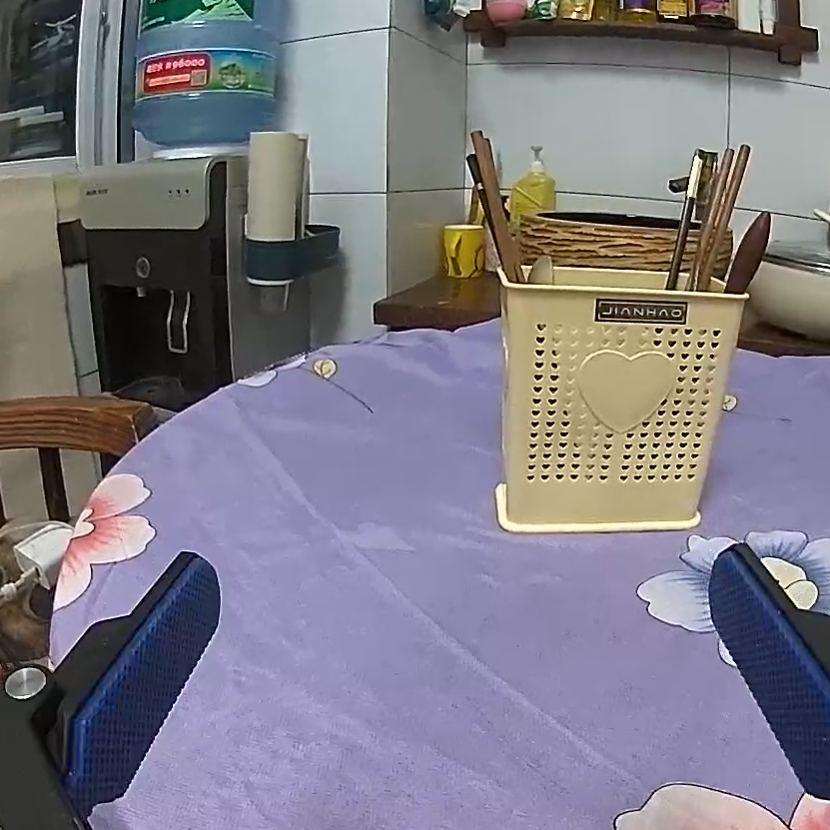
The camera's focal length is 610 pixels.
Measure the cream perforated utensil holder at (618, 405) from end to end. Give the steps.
Physical span ≈ 16.8 cm
Edges: (618, 530), (623, 270)
Span in the image = √((623 - 618)² + (530 - 270)²) = 260 px
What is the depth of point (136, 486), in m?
0.399
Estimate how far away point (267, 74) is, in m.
0.923
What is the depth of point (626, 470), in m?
0.362
